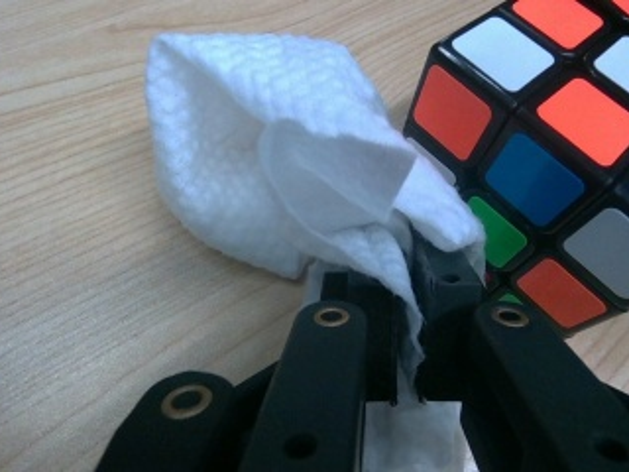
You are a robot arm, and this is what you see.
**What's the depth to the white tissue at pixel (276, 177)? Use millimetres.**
78 mm

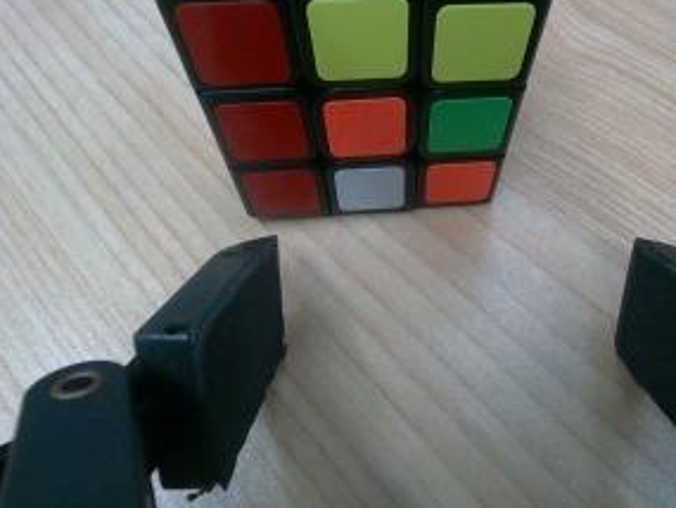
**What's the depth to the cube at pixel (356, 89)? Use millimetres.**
75 mm

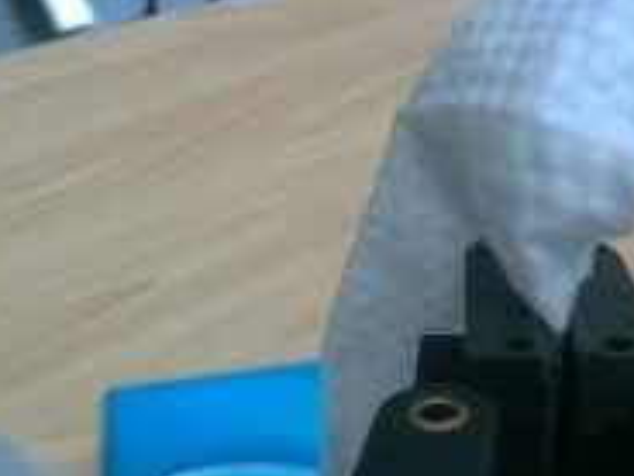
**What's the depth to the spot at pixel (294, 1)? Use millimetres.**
484 mm

